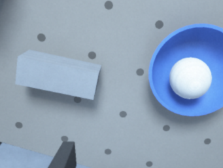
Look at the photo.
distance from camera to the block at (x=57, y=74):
8.9 inches
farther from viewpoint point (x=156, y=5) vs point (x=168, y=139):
point (x=168, y=139)
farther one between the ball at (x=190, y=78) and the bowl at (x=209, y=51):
the bowl
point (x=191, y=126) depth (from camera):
10.6 inches
